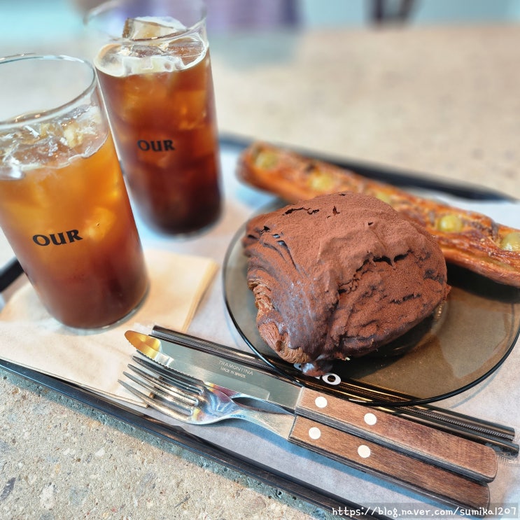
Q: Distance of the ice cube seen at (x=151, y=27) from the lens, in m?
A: 0.421m
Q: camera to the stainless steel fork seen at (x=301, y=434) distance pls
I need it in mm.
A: 364mm
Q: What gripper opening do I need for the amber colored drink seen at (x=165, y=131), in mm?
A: 62mm
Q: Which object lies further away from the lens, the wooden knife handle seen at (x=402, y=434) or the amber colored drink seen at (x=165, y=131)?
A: the amber colored drink
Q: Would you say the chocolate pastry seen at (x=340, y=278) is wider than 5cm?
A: yes
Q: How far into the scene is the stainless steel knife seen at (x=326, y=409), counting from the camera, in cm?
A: 36.6cm
